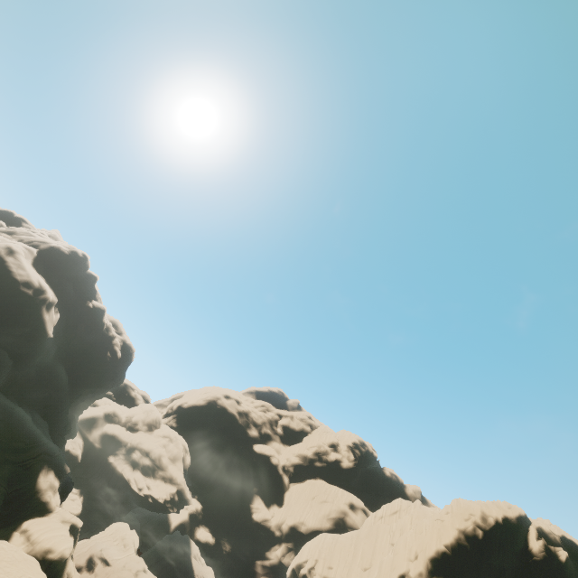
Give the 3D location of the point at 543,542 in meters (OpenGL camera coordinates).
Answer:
(31.31, -31.20, -35.59)

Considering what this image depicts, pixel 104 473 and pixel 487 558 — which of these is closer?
pixel 487 558

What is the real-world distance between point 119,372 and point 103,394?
519cm

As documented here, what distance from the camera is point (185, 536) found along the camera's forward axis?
2699 inches

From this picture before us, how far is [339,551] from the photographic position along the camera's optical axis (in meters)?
51.6

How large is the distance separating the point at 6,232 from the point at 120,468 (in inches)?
2216

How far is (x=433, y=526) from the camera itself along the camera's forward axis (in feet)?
130

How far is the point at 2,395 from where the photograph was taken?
122 feet

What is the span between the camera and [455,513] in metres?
39.8

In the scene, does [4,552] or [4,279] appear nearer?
[4,552]

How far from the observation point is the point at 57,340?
153ft

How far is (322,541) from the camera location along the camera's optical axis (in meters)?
54.9

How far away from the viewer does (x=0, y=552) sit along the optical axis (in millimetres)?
22688

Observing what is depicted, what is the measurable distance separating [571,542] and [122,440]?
3539 inches

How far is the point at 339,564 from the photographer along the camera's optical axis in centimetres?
4881

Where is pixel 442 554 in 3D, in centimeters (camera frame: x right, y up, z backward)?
(1895, -3282, -3578)

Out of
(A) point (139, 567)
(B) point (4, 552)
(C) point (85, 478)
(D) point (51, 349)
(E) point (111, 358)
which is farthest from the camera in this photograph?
(C) point (85, 478)

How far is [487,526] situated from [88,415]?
8795 centimetres

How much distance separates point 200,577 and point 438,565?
5253 cm

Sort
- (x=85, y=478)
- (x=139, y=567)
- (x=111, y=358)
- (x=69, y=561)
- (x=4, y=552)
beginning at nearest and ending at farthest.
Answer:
(x=4, y=552) < (x=69, y=561) < (x=139, y=567) < (x=111, y=358) < (x=85, y=478)

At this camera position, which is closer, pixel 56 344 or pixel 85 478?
pixel 56 344

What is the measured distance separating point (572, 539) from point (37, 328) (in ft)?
254

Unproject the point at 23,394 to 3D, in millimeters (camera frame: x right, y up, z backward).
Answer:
(-38723, -15370, -42219)
